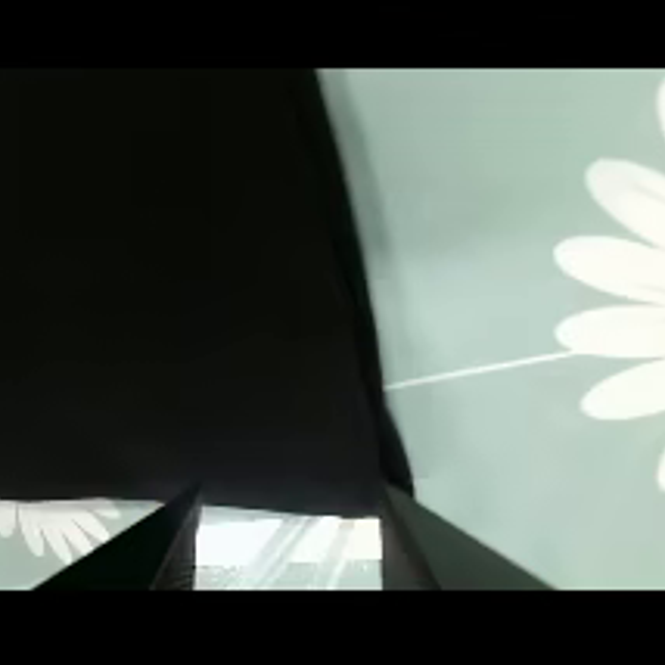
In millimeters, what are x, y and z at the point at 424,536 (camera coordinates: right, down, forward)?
(20, 45, 157)

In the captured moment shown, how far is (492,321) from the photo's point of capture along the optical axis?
0.655 feet

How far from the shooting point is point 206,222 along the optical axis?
0.219 metres

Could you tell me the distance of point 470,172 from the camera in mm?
188

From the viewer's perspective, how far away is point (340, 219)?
204 millimetres

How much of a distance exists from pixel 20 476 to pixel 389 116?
0.220m

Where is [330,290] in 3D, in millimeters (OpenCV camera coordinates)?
(-1, -12, 214)

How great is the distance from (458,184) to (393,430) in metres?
0.078

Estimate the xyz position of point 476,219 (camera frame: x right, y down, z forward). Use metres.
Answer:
(0.038, -0.030, 0.191)

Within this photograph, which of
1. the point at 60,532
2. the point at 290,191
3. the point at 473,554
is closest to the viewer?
the point at 473,554

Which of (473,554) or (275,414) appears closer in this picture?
(473,554)

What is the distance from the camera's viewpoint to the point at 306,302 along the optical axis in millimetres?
218

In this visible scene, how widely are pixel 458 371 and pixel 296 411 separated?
0.057 metres

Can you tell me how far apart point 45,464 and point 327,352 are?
146 millimetres

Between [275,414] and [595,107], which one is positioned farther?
[275,414]

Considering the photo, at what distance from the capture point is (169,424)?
0.844 feet

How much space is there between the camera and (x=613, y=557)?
211mm

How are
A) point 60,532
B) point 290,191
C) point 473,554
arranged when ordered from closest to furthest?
point 473,554, point 290,191, point 60,532

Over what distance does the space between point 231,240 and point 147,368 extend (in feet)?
0.205

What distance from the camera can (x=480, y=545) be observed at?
6.06 inches

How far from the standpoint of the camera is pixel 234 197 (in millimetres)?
213

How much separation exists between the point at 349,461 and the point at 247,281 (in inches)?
2.69
